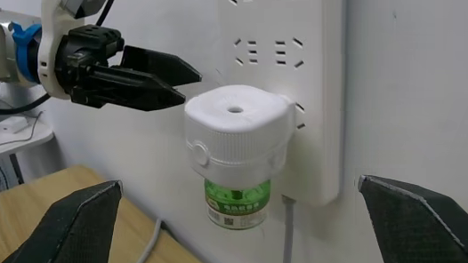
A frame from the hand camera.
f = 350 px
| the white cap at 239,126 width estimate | 0.06 metres |
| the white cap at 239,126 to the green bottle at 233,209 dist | 0.06 metres |
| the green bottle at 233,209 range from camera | 0.22 metres |
